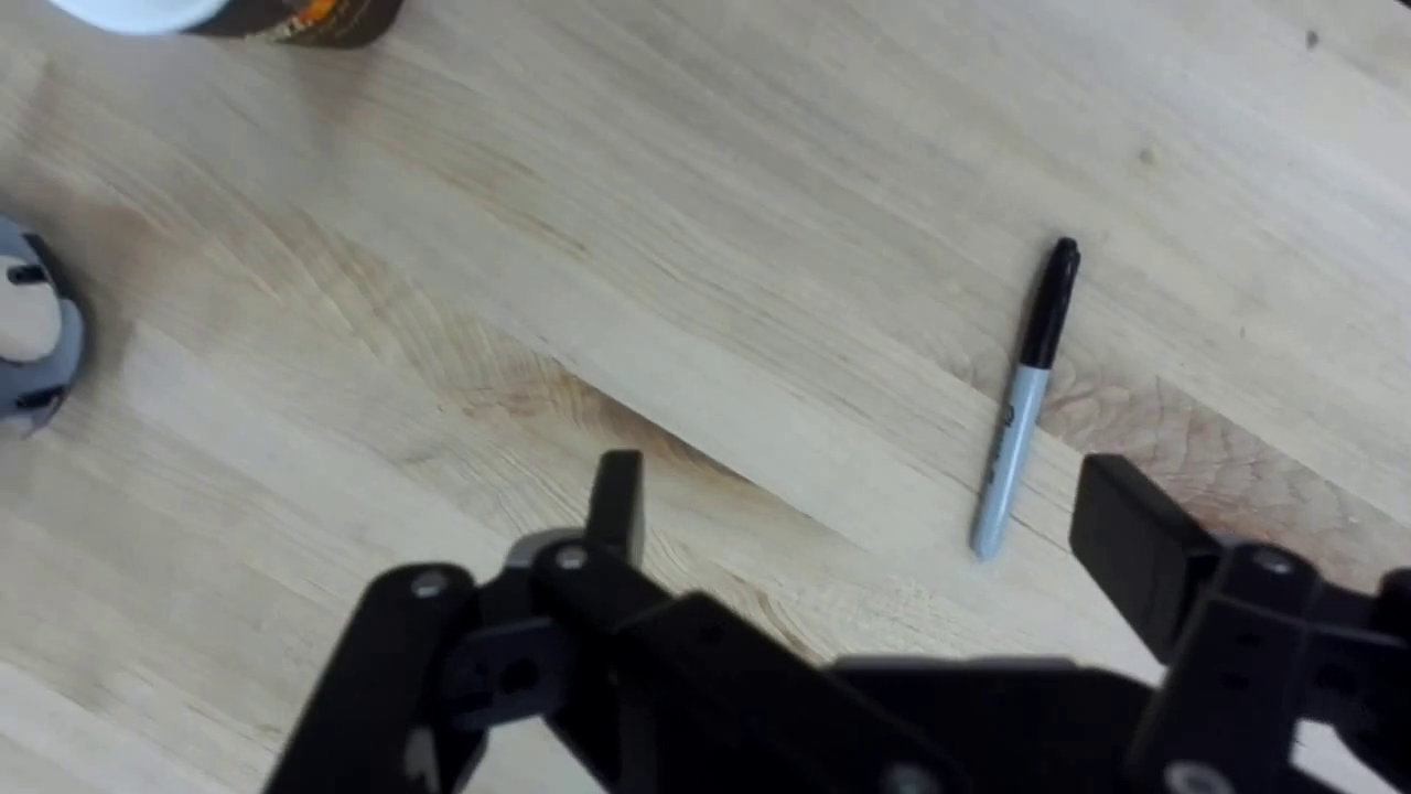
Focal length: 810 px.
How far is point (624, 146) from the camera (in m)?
0.328
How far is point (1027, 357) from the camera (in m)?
0.321
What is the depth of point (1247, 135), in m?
0.301
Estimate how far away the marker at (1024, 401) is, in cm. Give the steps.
True size ≈ 13.6 cm
Opposite edges: (982, 559), (1068, 238)
Apparent size = √((1068 - 982)² + (559 - 238)²) = 332 px
Distance = focal length × true size / apparent size = 810 × 13.6 / 332 = 33.2 cm
